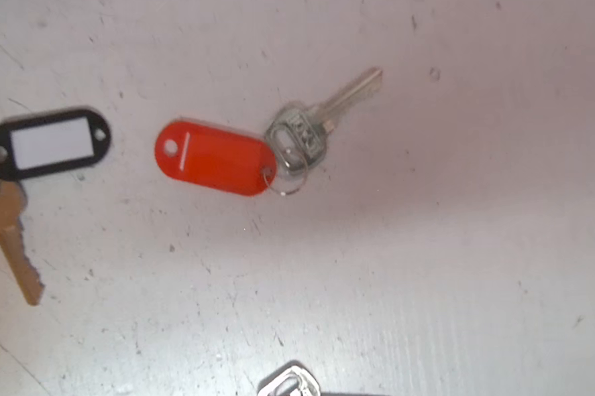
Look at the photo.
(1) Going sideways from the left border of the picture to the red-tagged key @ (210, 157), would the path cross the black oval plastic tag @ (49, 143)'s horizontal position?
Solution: yes
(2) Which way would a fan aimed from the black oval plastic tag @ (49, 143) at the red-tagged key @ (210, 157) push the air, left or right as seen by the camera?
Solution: right
